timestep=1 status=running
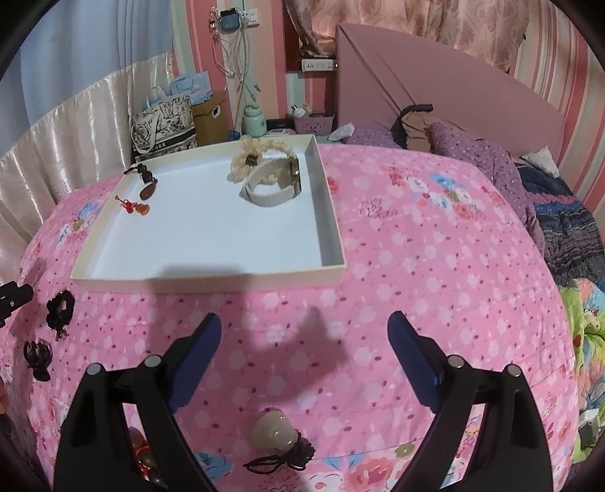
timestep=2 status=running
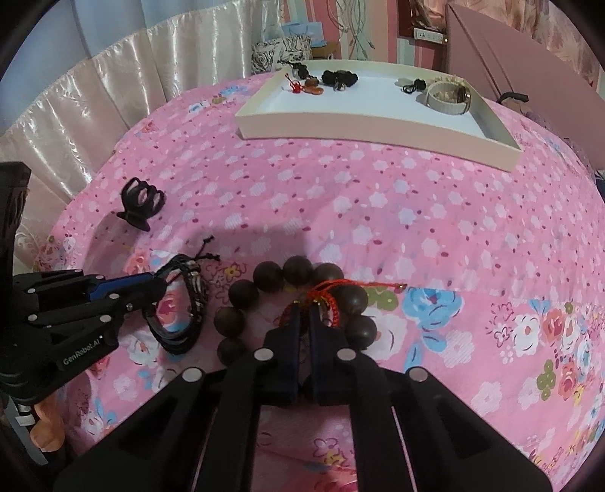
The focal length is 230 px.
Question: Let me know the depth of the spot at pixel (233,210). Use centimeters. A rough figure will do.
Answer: 19cm

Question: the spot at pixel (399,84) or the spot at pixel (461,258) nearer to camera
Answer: the spot at pixel (461,258)

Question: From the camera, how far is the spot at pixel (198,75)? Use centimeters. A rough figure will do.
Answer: 51cm

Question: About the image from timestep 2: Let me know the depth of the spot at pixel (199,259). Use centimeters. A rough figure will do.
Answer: 17cm

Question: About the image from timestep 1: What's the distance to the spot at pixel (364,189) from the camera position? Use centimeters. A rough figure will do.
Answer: 29cm

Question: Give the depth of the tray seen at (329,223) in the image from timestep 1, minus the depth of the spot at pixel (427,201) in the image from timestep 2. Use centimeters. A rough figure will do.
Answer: 7cm

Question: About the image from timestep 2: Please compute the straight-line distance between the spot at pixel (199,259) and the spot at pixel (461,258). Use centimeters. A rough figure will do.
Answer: 20cm

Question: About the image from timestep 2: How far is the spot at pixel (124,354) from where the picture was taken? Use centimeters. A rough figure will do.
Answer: 14cm

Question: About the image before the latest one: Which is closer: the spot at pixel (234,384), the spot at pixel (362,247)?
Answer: the spot at pixel (234,384)

